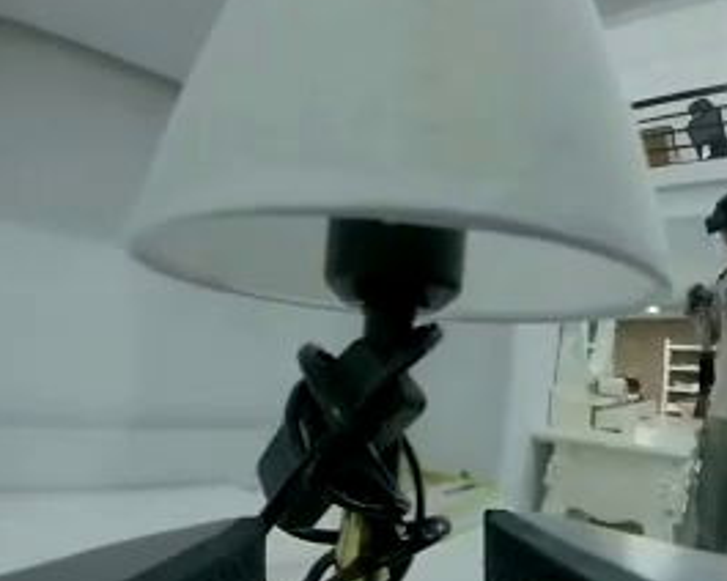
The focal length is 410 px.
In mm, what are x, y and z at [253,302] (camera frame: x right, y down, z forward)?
(-146, 15, 543)

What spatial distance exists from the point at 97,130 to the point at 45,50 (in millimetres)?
115

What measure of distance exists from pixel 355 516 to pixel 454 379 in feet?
1.667

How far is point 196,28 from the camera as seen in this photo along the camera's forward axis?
0.385m

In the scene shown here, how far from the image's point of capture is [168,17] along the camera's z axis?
36.8 cm

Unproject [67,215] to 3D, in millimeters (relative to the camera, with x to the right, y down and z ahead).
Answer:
(-318, -86, 397)

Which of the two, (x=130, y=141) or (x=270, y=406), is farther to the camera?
(x=270, y=406)

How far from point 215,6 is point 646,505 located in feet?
4.375

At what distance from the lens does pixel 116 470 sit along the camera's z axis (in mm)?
384

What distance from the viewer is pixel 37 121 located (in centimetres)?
37.5

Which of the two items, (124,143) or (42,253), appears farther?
(124,143)

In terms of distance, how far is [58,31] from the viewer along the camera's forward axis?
373 mm

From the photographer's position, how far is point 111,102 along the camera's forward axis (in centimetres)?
43.2

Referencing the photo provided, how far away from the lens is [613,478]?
959 mm

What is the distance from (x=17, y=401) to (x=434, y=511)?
1.462 feet

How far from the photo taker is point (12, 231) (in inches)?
14.07

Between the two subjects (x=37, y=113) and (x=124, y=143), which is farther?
(x=124, y=143)

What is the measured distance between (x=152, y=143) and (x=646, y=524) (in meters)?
1.346

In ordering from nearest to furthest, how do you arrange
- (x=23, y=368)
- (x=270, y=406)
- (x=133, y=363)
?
(x=23, y=368) → (x=133, y=363) → (x=270, y=406)

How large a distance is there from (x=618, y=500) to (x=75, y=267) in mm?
1287

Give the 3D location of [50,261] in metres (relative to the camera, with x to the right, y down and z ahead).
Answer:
(-0.328, -0.036, 0.383)

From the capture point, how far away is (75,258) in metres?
0.400

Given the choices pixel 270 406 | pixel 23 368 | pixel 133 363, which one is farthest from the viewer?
pixel 270 406
